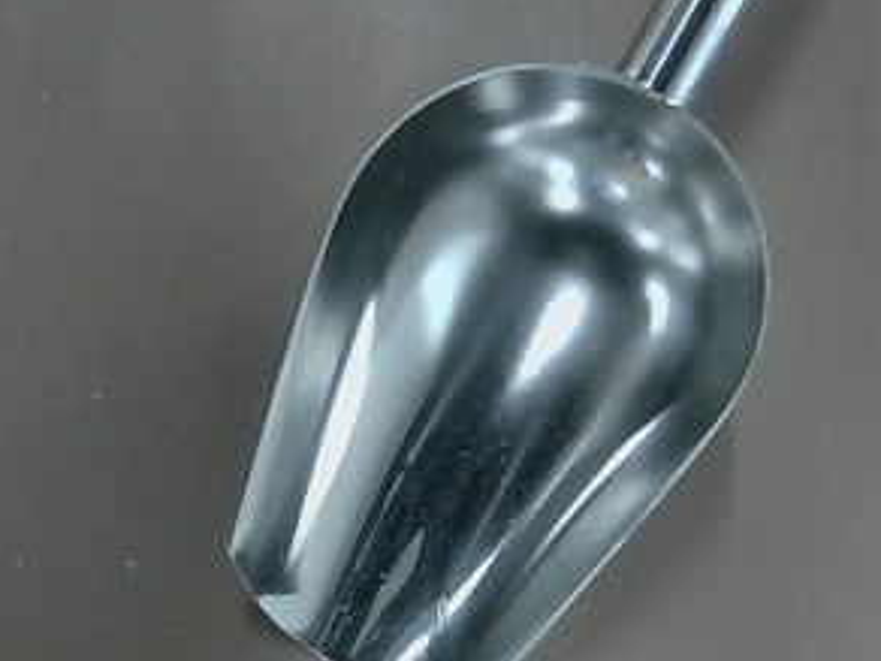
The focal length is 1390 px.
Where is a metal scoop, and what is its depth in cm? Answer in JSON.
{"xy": [535, 297], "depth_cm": 31.7}
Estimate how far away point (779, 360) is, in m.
0.337
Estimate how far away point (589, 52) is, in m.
0.346
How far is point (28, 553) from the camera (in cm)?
33.6
